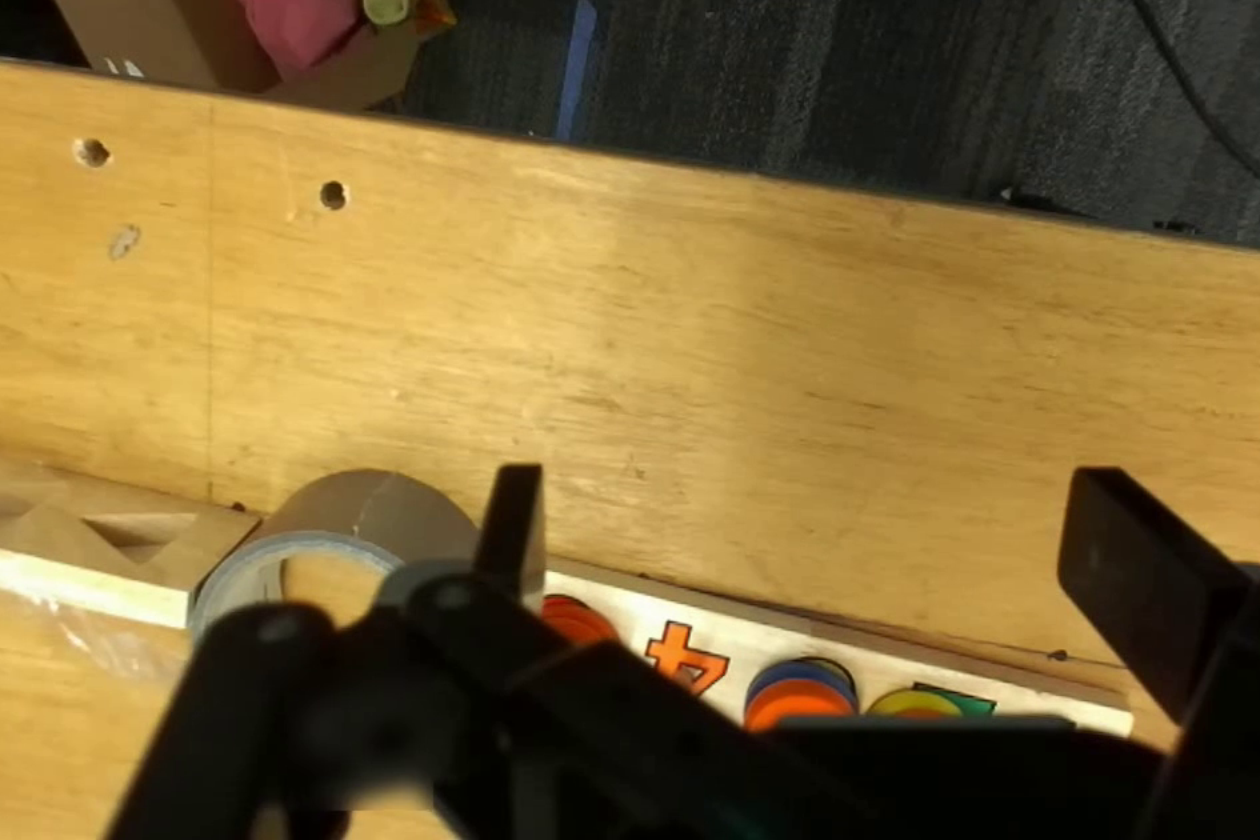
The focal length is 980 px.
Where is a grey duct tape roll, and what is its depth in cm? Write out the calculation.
Location: (372, 518)
Opposite edges: (213, 570), (452, 503)
Size in the image = √((452 − 213)² + (570 − 503)²) = 248 px
Physical size ≈ 7.7 cm
Distance = focal length × physical size / size in the image = 980 × 7.7 / 248 = 30.4 cm
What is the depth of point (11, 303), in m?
0.335
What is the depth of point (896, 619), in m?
0.336
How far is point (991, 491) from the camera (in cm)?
31.9
